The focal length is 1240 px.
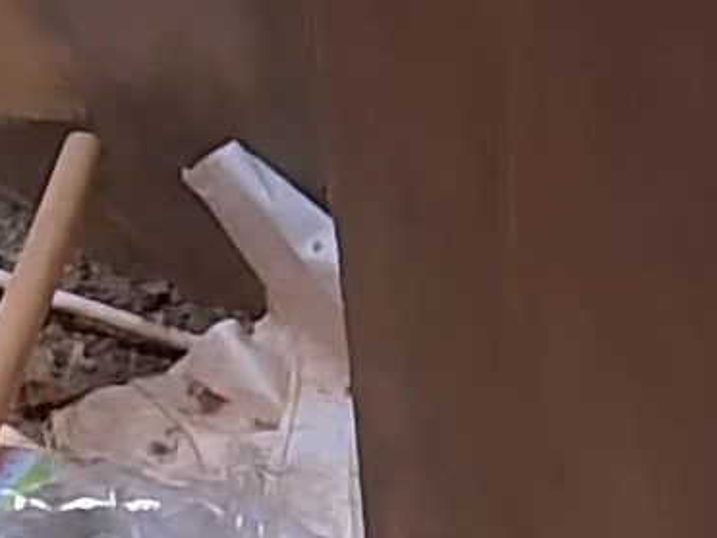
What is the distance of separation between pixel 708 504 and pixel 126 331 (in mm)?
653

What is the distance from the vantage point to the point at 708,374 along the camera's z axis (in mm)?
488

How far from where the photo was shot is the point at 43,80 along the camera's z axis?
1.082 meters

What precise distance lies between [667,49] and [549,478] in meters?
0.236

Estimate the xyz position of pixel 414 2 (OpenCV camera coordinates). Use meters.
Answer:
(0.021, -0.100, 0.464)

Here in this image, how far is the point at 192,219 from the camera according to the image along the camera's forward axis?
3.552 feet

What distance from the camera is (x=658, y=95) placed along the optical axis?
0.430 metres

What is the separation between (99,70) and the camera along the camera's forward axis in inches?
40.67

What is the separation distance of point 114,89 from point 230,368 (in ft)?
0.832

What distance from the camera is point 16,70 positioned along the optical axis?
1.099 metres

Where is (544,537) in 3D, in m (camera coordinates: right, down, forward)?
(0.091, 0.131, 0.602)

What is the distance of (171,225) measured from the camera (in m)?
1.096

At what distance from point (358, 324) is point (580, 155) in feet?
0.525

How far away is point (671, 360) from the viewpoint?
496mm

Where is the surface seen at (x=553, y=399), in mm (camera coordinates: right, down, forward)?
(87, 58, 546)

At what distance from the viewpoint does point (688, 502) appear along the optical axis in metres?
0.532
